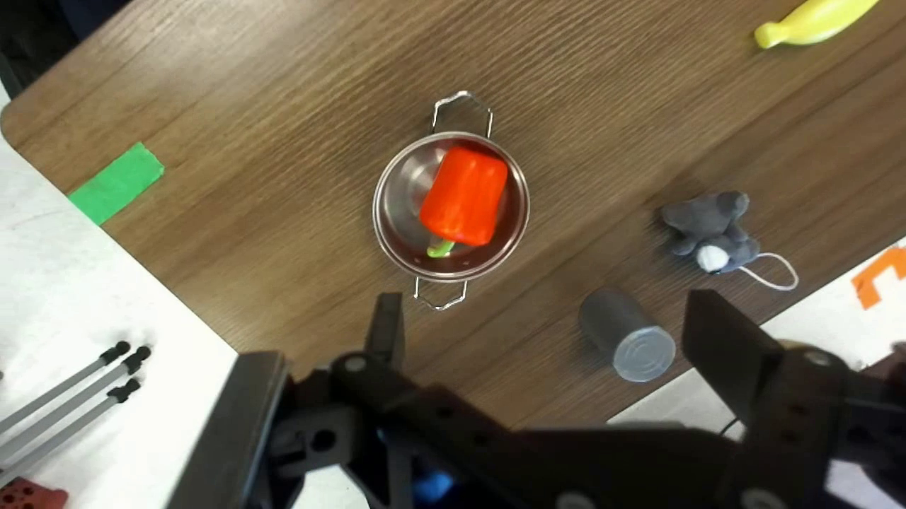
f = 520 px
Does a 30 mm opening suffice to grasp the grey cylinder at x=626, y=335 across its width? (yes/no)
no
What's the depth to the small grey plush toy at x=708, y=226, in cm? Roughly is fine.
36 cm
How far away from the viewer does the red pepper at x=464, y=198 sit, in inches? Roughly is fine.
12 in
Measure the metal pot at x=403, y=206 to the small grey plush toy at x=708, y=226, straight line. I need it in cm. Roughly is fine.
21 cm
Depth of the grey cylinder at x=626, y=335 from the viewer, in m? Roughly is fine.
0.34 m
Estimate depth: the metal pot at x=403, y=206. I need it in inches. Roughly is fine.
14 in
